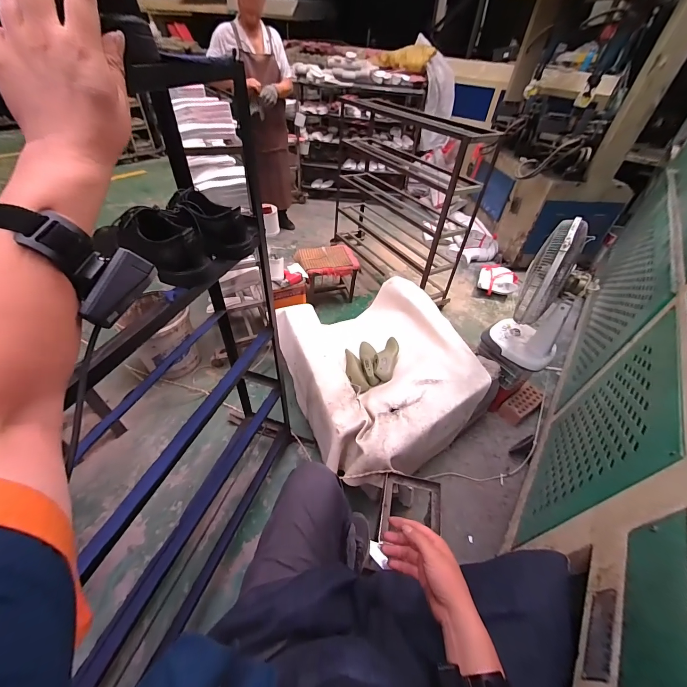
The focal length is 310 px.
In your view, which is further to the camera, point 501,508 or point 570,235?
point 501,508

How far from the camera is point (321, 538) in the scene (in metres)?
0.529

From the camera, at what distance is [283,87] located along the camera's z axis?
81.23 inches

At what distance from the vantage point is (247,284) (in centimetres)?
158.4

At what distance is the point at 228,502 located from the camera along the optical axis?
119.8 cm

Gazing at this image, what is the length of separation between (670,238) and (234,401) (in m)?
1.943

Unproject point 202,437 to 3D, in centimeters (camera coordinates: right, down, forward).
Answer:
(-63.2, 42.3, 139.1)

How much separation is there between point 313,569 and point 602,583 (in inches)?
19.92

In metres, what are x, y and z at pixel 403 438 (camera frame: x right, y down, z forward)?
(0.211, 0.337, 1.102)

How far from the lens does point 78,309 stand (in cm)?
25.9

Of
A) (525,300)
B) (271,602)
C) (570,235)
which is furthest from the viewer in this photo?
(525,300)

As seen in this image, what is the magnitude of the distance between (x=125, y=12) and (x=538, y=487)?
55.39 inches

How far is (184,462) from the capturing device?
1308mm

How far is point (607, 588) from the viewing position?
52.5 centimetres

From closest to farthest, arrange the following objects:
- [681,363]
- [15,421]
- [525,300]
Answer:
[15,421], [681,363], [525,300]

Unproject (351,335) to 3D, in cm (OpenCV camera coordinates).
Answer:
(3.9, -3.9, 157.3)

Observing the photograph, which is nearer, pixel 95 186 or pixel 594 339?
pixel 95 186

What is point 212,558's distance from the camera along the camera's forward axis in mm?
1050

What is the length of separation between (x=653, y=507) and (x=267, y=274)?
904 millimetres

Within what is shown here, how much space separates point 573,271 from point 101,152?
1.384 metres

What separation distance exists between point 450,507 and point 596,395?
0.692 meters

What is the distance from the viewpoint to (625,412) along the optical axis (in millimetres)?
810

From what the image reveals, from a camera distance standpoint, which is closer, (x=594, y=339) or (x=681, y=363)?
(x=681, y=363)
